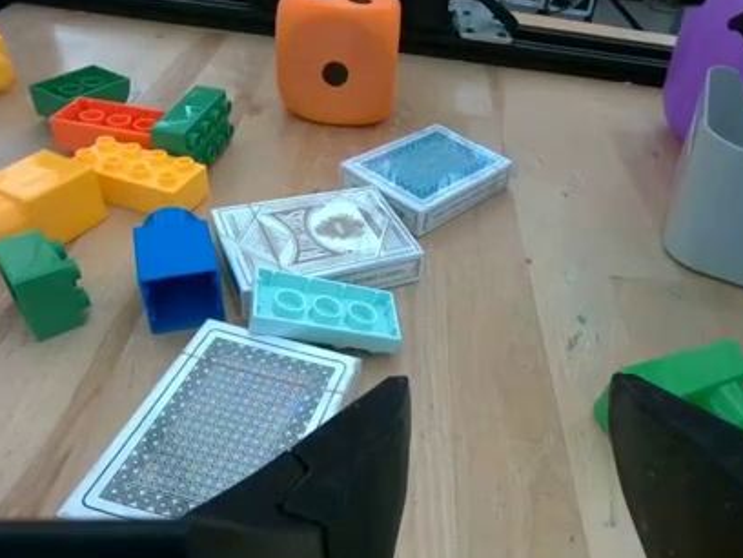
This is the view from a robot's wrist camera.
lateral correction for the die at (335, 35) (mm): left by 86
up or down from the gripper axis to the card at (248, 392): down
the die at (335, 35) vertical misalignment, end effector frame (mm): up by 79
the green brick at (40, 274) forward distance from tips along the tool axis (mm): 123
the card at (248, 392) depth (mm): 219
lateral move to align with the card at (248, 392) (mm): left by 87
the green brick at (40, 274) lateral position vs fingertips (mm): left by 174
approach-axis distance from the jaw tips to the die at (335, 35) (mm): 318
